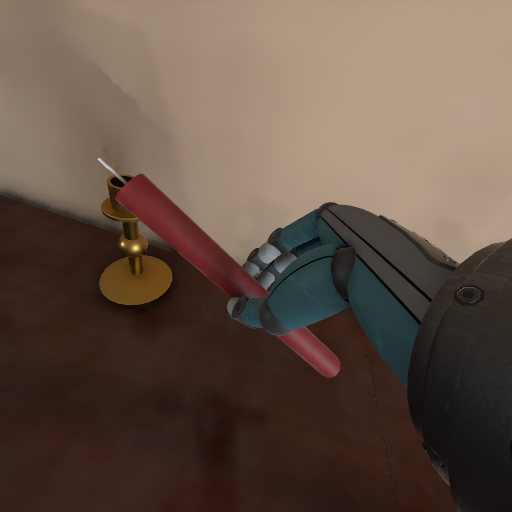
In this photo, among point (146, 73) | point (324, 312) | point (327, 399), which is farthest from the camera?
point (327, 399)

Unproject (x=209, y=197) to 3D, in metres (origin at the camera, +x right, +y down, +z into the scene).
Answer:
(-0.065, -0.081, 0.310)

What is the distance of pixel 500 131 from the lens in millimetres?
207

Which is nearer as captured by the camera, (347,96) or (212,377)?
(347,96)

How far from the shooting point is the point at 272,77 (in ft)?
0.704

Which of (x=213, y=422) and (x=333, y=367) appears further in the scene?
(x=213, y=422)

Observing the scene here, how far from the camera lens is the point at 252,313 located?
0.361 ft

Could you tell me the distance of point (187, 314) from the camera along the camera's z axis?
0.982 feet

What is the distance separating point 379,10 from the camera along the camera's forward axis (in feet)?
0.576

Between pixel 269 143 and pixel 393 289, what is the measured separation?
23.8cm

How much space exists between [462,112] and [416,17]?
0.089 metres

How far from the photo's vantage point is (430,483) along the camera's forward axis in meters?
0.233

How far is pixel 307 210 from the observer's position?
11.56 inches

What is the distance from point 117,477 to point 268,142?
0.340m

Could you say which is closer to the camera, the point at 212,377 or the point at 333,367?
the point at 333,367

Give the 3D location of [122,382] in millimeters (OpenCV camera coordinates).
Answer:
(-136, 129, 227)

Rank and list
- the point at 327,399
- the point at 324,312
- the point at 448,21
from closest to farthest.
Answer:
the point at 324,312 → the point at 448,21 → the point at 327,399

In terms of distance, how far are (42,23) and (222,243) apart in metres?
0.298

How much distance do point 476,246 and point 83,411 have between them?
46.7 centimetres

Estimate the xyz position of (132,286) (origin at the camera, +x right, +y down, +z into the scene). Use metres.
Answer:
(-0.160, 0.039, 0.289)

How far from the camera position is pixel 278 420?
23.9cm

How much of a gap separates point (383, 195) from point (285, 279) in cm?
23.8

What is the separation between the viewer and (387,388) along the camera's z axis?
0.297 metres
